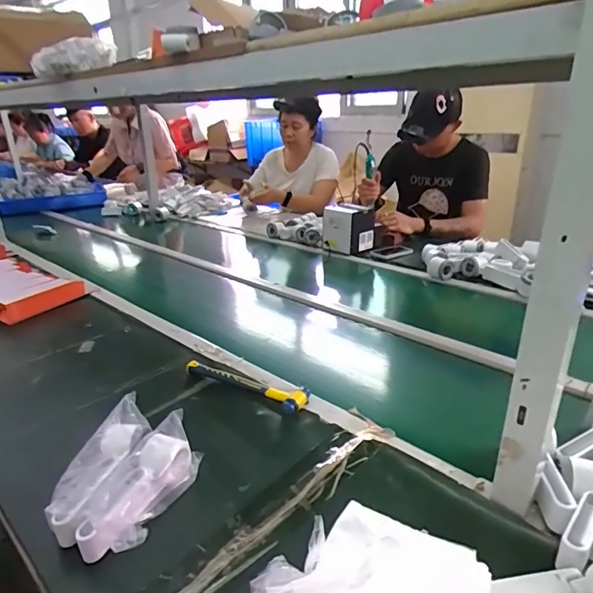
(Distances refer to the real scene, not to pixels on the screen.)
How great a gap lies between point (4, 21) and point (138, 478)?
1.51m

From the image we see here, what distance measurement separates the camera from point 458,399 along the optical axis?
182.1cm

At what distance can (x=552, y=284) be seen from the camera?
42.3 cm

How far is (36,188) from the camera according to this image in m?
2.31

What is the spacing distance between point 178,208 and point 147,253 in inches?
21.35

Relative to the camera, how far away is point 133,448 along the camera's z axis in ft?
1.88

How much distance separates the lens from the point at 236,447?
644mm

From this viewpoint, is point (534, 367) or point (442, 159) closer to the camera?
point (534, 367)

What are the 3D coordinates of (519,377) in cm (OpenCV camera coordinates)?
(23.1, 8.4, 46.4)

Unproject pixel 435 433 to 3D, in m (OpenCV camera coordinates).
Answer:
(0.578, 0.570, 1.853)

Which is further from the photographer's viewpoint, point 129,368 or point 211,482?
point 129,368

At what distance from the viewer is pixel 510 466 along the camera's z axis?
1.652 ft

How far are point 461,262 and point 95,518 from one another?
1.12 metres

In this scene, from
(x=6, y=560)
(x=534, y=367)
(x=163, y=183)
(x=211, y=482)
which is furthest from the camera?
(x=163, y=183)

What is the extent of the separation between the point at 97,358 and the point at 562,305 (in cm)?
82.0

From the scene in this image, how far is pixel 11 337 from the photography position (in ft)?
3.29

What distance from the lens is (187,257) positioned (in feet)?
4.95

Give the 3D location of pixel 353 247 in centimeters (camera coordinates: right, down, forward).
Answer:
(18.6, -15.7, 145.4)

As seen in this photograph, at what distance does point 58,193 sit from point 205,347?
6.363 feet

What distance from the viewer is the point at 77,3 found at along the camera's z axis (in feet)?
6.92

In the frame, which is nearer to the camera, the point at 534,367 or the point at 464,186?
the point at 534,367

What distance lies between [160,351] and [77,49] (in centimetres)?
70.9

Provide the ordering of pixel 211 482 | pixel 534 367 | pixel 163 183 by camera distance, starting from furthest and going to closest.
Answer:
1. pixel 163 183
2. pixel 211 482
3. pixel 534 367
